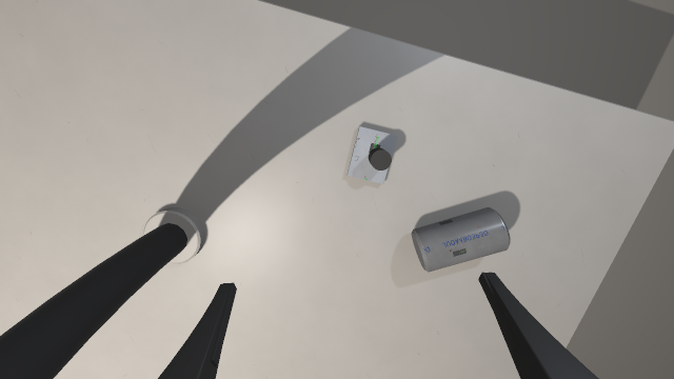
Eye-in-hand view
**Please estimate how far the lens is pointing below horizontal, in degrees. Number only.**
77

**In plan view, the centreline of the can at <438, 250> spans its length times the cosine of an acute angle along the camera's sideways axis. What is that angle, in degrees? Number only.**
18

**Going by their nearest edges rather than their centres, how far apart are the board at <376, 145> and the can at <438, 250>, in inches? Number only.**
3.2

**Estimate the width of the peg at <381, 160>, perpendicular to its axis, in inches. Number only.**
1.1

